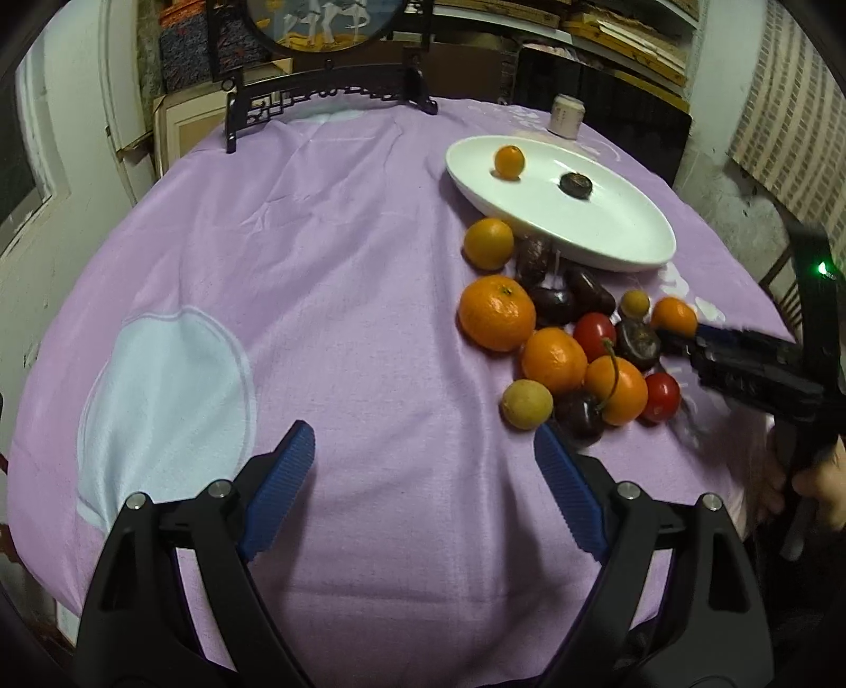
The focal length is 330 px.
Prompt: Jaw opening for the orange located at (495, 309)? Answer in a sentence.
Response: The width across the orange located at (495, 309) works out to 4.3 centimeters.

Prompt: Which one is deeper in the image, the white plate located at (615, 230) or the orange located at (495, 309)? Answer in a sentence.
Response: Of the orange located at (495, 309) and the white plate located at (615, 230), the more distant from the viewpoint is the white plate.

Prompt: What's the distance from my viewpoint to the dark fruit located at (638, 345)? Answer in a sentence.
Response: The picture puts the dark fruit located at (638, 345) at a depth of 17.7 centimeters.

